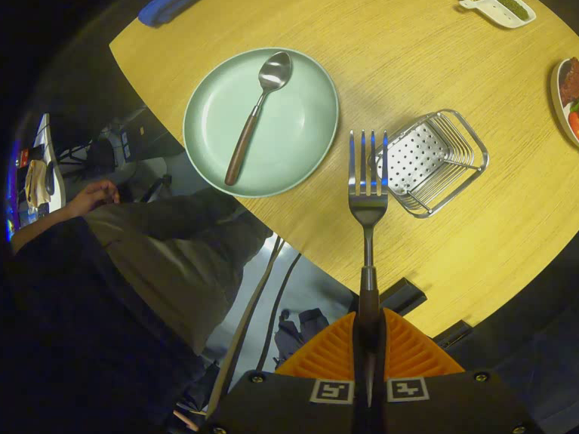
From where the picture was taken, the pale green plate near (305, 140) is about 11.3 in away.
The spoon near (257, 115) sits 11.5 in from the camera.
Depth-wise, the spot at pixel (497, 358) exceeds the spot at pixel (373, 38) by 5.8 in.
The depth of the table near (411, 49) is 8.5 in.
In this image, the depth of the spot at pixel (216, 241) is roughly 21.4 in.
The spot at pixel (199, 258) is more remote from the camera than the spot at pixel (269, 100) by 5.9 in.
